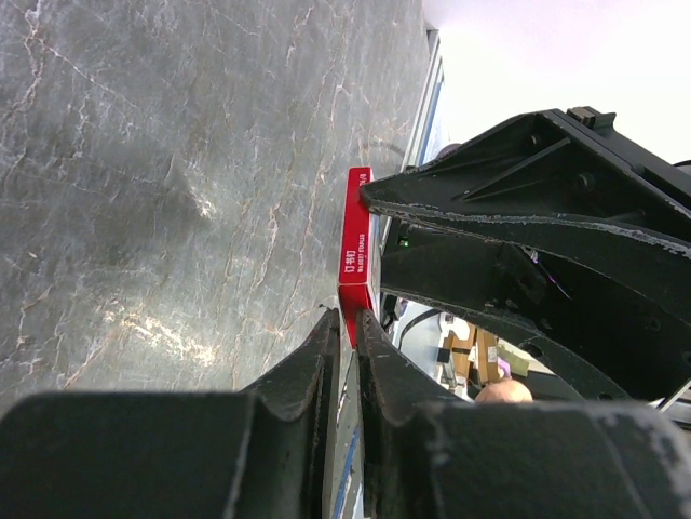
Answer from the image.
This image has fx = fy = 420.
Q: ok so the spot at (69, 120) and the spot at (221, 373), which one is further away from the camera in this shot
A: spot at (221, 373)
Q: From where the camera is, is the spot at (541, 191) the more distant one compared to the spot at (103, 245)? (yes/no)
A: Yes.
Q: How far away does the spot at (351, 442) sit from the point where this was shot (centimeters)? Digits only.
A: 39.4
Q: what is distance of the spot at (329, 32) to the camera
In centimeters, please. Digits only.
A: 26.4
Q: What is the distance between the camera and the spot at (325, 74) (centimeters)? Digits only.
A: 26.4
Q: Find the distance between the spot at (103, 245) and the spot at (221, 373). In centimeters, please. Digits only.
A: 9.0
